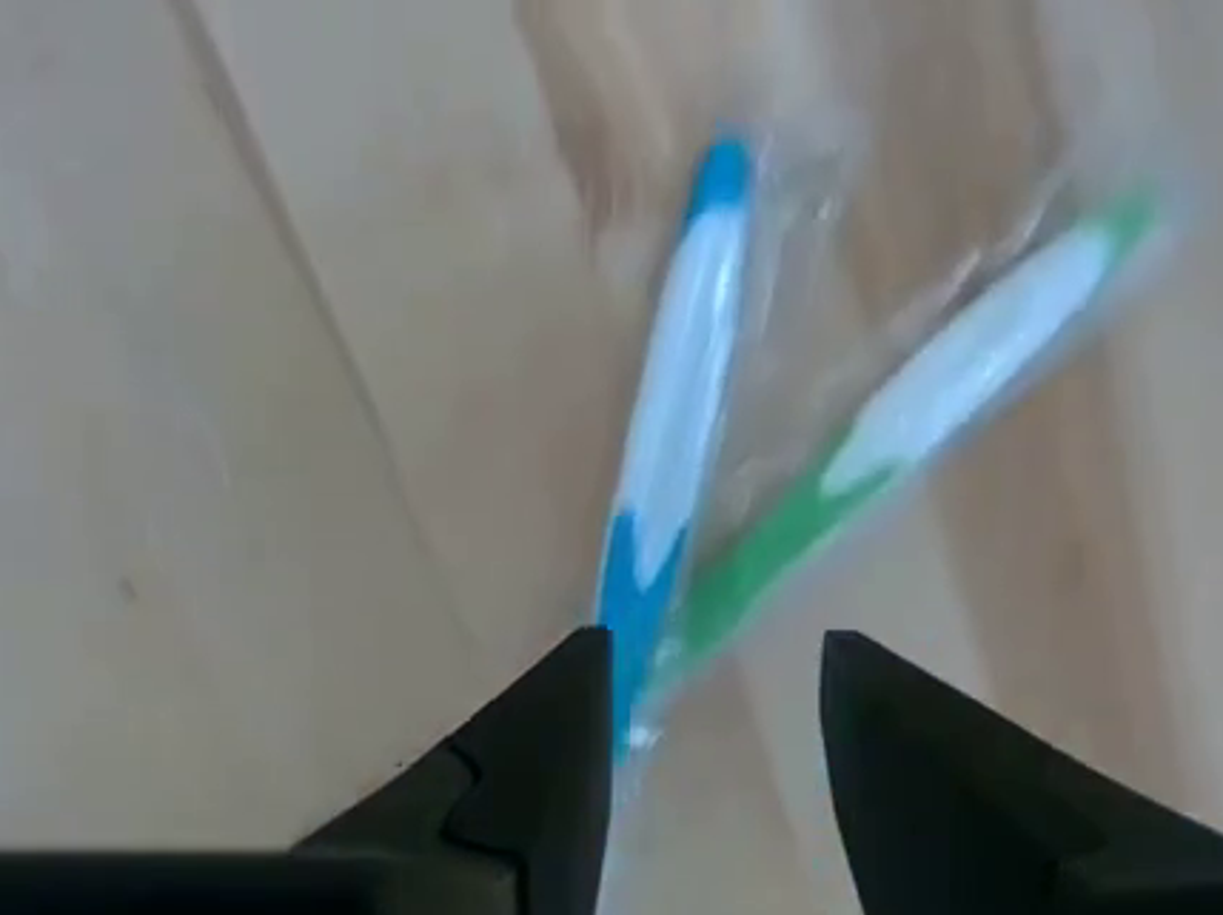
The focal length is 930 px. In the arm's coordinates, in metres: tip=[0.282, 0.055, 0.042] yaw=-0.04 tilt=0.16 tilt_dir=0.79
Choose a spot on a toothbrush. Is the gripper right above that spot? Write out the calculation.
Toothbrush: at (671, 437)
Going straight down, the gripper lands at: (660, 541)
Error right in the image ≈ 0.001 m
Error up in the image ≈ 0.018 m
Image right, in the arm's axes = (cos(yaw), sin(yaw)) = (cos(-0.04), sin(-0.04)) = (0.999, -0.040)
Image up, in the arm's axes = (-sin(yaw), cos(yaw)) = (0.040, 0.999)
Move = error right × image right + error up × image up = 0.001 × (0.999, -0.040) + 0.018 × (0.040, 0.999) = (0.002, 0.018) m
Target = tip + move = (0.282, 0.055) + (0.002, 0.018) = (0.284, 0.073) m
Distance to move = √(0.002² + 0.018²) = 0.018 m
Lined up (within 0.02 m)? 0.018 < 0.02, so yes
